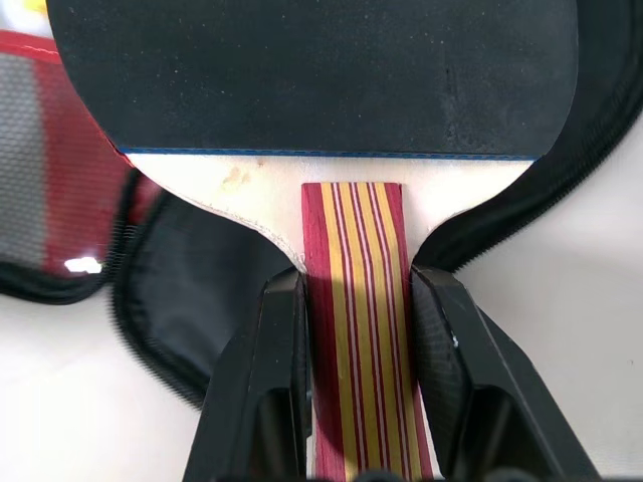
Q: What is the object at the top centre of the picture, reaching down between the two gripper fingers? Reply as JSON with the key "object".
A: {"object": "table tennis paddle"}
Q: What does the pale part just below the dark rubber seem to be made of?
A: It seems to be made of wood.
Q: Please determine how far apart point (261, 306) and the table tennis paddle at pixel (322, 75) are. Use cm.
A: about 5.7 centimetres
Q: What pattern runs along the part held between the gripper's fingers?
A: It has lengthwise stripes in dark red and yellow with thin pale lines.
